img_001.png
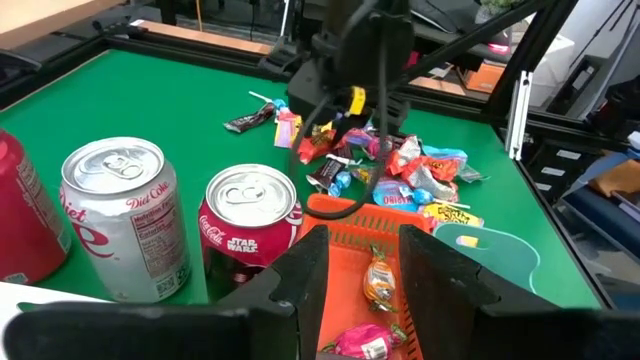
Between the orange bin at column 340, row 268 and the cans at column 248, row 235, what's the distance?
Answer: Estimated: 150 mm.
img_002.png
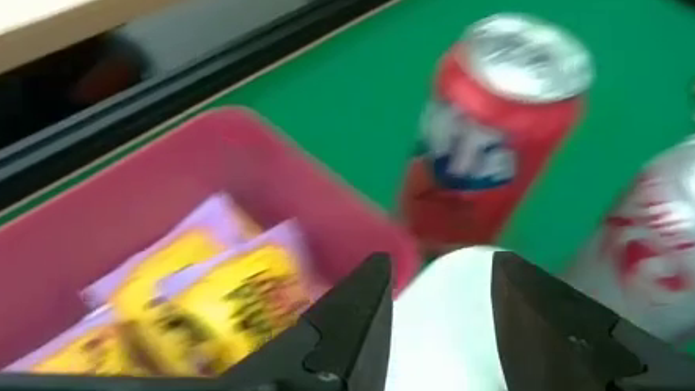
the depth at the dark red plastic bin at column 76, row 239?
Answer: About 222 mm from the camera.
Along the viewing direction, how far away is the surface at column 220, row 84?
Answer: The surface at column 220, row 84 sits about 350 mm away.
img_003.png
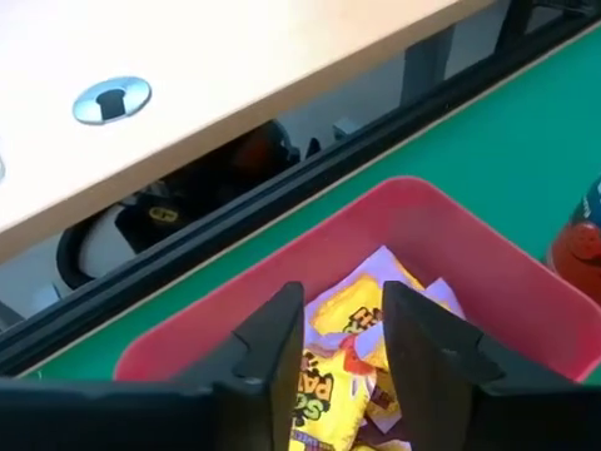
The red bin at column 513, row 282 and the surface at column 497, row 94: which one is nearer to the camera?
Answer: Pretty sure it's the red bin at column 513, row 282.
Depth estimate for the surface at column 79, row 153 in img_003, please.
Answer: Approximately 335 mm.
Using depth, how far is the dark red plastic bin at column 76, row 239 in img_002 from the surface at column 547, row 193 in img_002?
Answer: Just about 271 mm.
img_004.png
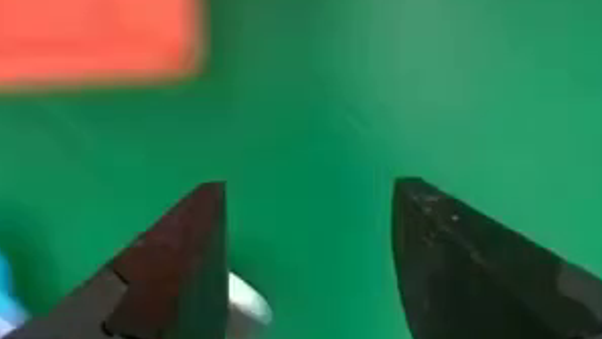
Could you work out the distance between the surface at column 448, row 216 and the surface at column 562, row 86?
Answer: Close to 144 mm.
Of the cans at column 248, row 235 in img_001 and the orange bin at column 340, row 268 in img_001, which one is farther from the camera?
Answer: The orange bin, by depth.
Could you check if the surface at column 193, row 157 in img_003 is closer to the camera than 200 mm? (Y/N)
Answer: N.
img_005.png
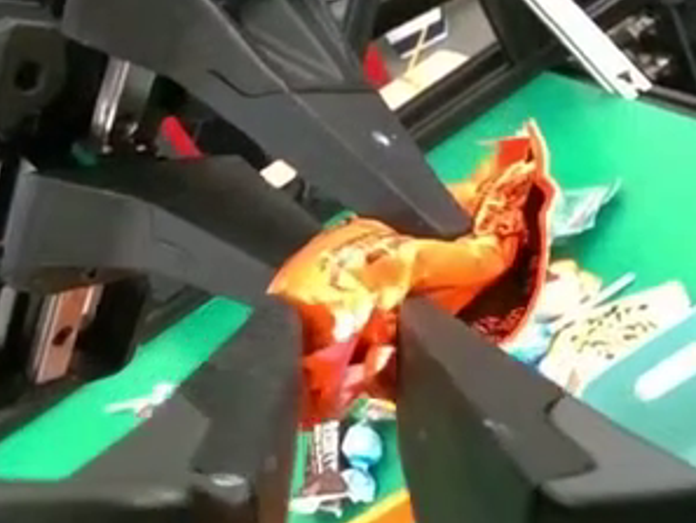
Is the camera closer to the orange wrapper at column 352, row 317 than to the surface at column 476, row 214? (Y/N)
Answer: Y.
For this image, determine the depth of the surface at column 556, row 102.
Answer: About 598 mm.
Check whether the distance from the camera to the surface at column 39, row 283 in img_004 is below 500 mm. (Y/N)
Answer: Y.
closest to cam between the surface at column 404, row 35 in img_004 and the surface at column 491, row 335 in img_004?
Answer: Looks like the surface at column 491, row 335 in img_004.
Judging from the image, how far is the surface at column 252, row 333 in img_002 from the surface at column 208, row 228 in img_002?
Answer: Approximately 78 mm.
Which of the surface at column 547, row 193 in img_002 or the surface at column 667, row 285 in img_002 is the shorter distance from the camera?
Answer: Pretty sure it's the surface at column 667, row 285 in img_002.
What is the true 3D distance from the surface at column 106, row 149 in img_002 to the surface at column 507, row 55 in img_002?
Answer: Close to 236 mm.
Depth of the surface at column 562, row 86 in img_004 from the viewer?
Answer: Its depth is about 217 mm.
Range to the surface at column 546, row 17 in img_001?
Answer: It's 490 mm away.
